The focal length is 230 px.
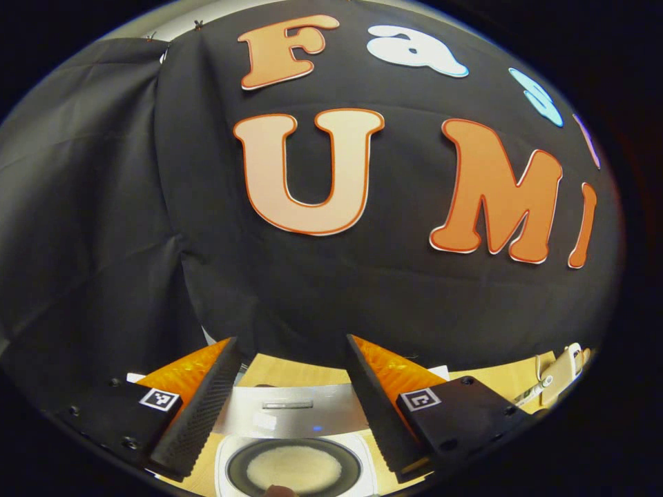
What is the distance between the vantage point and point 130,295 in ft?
1.325

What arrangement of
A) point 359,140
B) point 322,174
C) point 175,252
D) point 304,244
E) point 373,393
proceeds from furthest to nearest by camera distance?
1. point 175,252
2. point 304,244
3. point 322,174
4. point 359,140
5. point 373,393

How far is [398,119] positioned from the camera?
0.336 metres

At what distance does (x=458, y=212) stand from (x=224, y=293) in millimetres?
721

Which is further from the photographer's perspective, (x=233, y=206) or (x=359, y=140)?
(x=233, y=206)

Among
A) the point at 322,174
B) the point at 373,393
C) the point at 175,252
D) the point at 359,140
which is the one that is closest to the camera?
the point at 373,393

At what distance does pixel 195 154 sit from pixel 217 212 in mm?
203

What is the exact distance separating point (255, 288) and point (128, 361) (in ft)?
1.652

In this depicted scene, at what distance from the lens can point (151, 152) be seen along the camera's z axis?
1.402 feet

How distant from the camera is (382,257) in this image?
0.454 m

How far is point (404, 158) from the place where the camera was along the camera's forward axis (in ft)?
1.202

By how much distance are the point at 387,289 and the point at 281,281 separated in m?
0.270

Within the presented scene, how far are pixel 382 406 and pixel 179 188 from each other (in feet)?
2.268

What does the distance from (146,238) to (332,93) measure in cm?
63.4

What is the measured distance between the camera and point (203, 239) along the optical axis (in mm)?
580

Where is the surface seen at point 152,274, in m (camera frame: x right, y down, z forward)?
(-0.518, 0.085, 0.486)

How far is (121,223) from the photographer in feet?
1.217

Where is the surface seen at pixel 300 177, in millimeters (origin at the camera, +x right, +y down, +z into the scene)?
(-61, -171, 444)

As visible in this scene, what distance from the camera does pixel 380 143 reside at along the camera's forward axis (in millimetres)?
367

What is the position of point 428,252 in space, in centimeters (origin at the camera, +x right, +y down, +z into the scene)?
(20.0, 0.7, 42.1)

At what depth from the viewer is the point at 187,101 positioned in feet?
1.276

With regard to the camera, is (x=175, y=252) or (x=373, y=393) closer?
(x=373, y=393)

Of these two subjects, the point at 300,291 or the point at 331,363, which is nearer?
the point at 300,291
